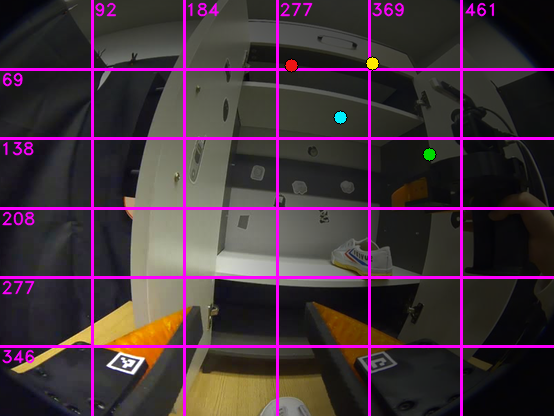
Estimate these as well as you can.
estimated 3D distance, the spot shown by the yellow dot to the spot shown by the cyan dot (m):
0.21
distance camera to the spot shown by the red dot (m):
0.49
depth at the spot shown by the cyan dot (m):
0.52
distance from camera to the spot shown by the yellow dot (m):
0.42
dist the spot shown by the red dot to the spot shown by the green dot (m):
0.45
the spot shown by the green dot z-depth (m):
0.42
